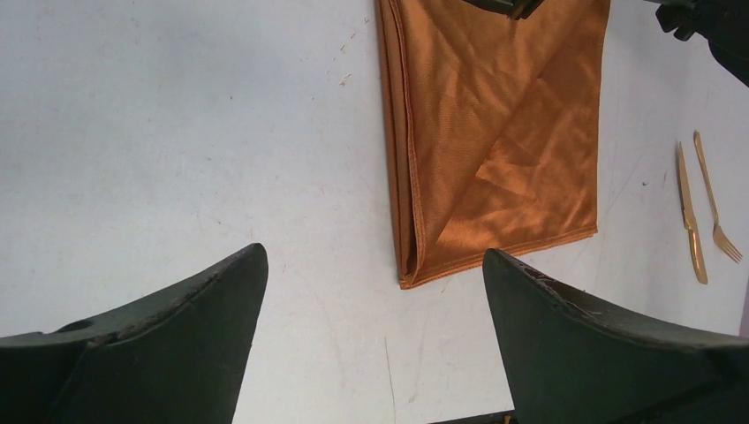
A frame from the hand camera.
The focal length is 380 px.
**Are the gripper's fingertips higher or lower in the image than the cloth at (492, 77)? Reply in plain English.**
In the image, the gripper's fingertips appear lower than the cloth at (492, 77).

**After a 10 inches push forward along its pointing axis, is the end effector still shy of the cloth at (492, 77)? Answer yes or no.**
No.

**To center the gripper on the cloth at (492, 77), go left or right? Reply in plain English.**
Right!

